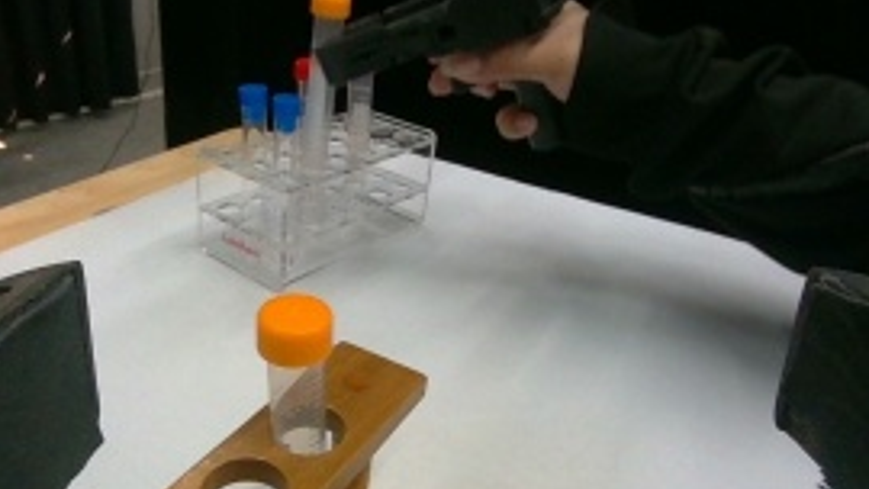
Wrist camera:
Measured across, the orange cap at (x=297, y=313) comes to 1.9 centimetres.
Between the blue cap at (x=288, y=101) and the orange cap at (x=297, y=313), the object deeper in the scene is the blue cap.
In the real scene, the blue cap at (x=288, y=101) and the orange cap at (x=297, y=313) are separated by 23.6 centimetres, point to point.
